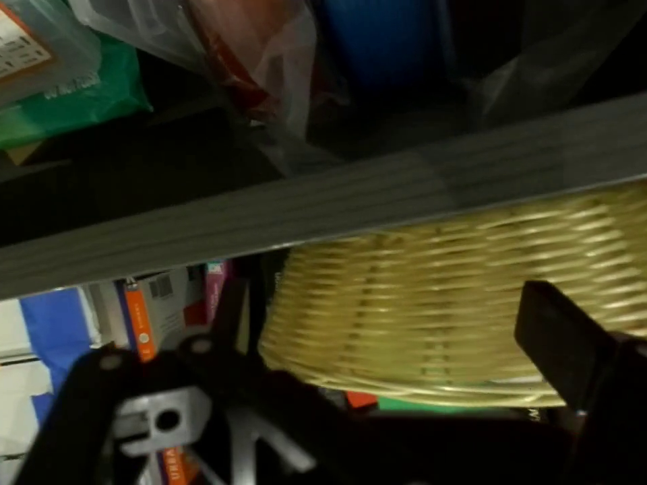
Operator: Ranking point (543, 103) and the woven straw basket seen at (402, 343) by distance from the camera, which comes out farther?
Robot: Point (543, 103)
Operator: Taking point (71, 240) as the reference, how far behind it is point (44, 112) in depth? Answer in m.
Robot: Around 0.157 m
Operator: What distance separates point (441, 276) from the camera? Answer in m.
Robot: Around 0.204 m
Operator: Which sits in front relative to the camera, point (26, 128) or point (493, 276)?
Robot: Point (493, 276)
Operator: what is distance of point (118, 266) to the camera
Answer in m.
Robot: Around 0.207 m
